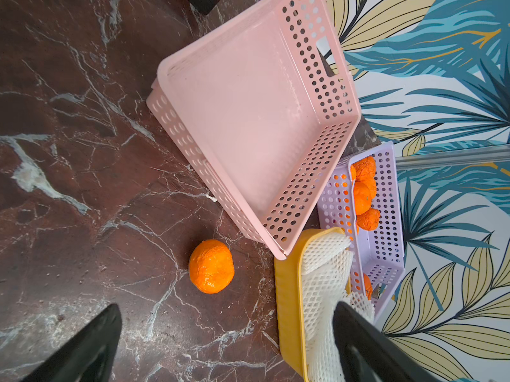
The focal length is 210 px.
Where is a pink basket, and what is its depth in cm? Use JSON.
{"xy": [260, 120], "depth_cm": 37.2}
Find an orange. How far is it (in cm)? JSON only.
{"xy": [211, 261], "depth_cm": 26.5}
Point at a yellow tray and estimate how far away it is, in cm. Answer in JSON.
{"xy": [287, 268], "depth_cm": 35.3}
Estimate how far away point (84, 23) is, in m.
0.223
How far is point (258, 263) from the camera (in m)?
0.370
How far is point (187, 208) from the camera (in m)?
0.292
